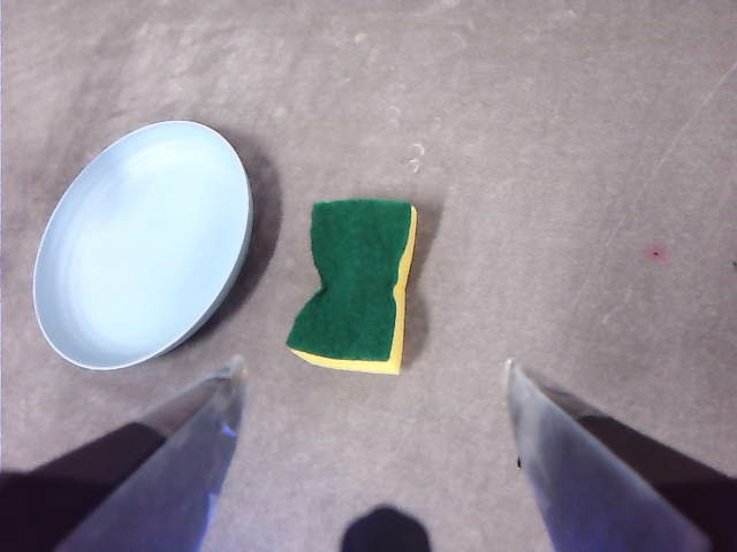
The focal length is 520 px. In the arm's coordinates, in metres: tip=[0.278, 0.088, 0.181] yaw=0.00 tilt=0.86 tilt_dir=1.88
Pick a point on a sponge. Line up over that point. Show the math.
Sponge: at (349, 328)
Spot straight below the gripper: (478, 449)
Gap right in the picture ≈ -0.064 m
Gap up in the picture ≈ 0.063 m
Picture right, in the arm's axes = (cos(yaw), sin(yaw)) = (cos(0.00), sin(0.00)) = (1.000, 0.000)
Picture up, in the arm's axes = (-sin(yaw), cos(yaw)) = (0.000, 1.000)
Move = gap right · picture right + gap up · picture up = -0.064 · (1.000, 0.000) + 0.063 · (0.000, 1.000) = (-0.064, 0.063) m
Target = tip + move = (0.278, 0.088) + (-0.064, 0.063) = (0.214, 0.151) m
Distance to move = √((-0.064)² + 0.063²) = 0.090 m
Lined up before moving (within 0.02 m)? 0.090 ≥ 0.02, so no
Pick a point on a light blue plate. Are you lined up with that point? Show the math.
Light blue plate: at (144, 246)
Spot straight below the gripper: (478, 449)
Gap right in the picture ≈ -0.250 m
Gap up in the picture ≈ 0.157 m
Picture right, in the arm's axes = (cos(yaw), sin(yaw)) = (cos(0.00), sin(0.00)) = (1.000, 0.000)
Picture up, in the arm's axes = (-sin(yaw), cos(yaw)) = (0.000, 1.000)
Move = gap right · picture right + gap up · picture up = -0.250 · (1.000, 0.000) + 0.157 · (0.000, 1.000) = (-0.250, 0.157) m
Target = tip + move = (0.278, 0.088) + (-0.250, 0.157) = (0.028, 0.245) m
Distance to move = √((-0.250)² + 0.157²) = 0.295 m
Lined up (within 0.02 m)? 0.295 ≥ 0.02, so no
